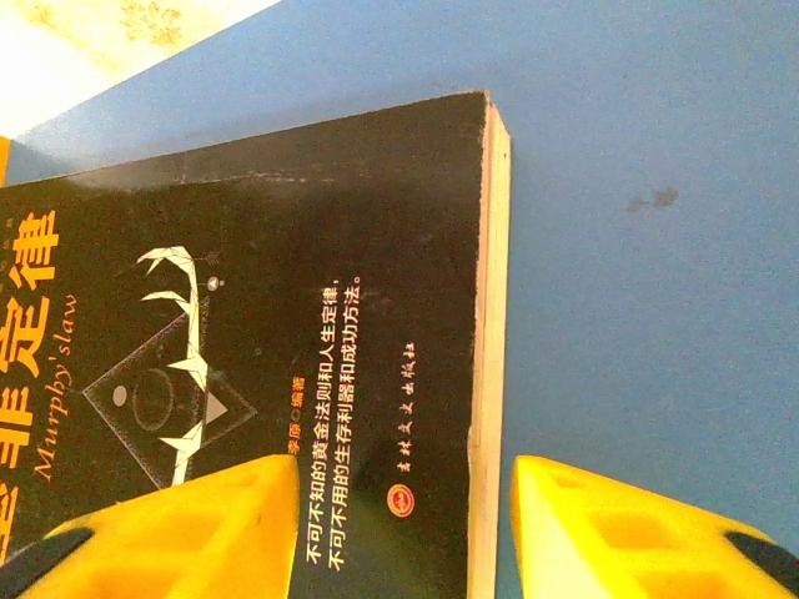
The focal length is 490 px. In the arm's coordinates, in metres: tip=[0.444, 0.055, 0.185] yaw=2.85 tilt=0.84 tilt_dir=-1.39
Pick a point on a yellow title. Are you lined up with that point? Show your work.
Yellow title: at (23, 335)
Spot straight below the gripper: (406, 478)
Offset right in the picture ~ -0.144 m
Offset up in the picture ~ 0.040 m
Picture right, in the arm's axes = (cos(yaw), sin(yaw)) = (cos(2.85), sin(2.85)) = (-0.958, 0.287)
Picture up, in the arm's axes = (-sin(yaw), cos(yaw)) = (-0.287, -0.958)
Move = offset right * picture right + offset up * picture up = -0.144 * (-0.958, 0.287) + 0.040 * (-0.287, -0.958) = (0.126, -0.080) m
Goal = tip + move = (0.444, 0.055) + (0.126, -0.080) = (0.570, -0.025) m
Distance to move = sqrt(0.126**2 + (-0.080)**2) = 0.149 m
Lined up (within 0.02 m)? 0.149 >= 0.02, so no
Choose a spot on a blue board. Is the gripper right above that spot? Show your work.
Blue board: at (649, 250)
Spot straight below the gripper: (406, 478)
Offset right in the picture ~ 0.048 m
Offset up in the picture ~ 0.047 m
Picture right, in the arm's axes = (cos(yaw), sin(yaw)) = (cos(2.85), sin(2.85)) = (-0.958, 0.287)
Picture up, in the arm's axes = (-sin(yaw), cos(yaw)) = (-0.287, -0.958)
Move = offset right * picture right + offset up * picture up = 0.048 * (-0.958, 0.287) + 0.047 * (-0.287, -0.958) = (-0.059, -0.031) m
Goal = tip + move = (0.444, 0.055) + (-0.059, -0.031) = (0.385, 0.024) m
Distance to move = sqrt((-0.059)**2 + (-0.031)**2) = 0.067 m
Lined up (within 0.02 m)? 0.067 >= 0.02, so no
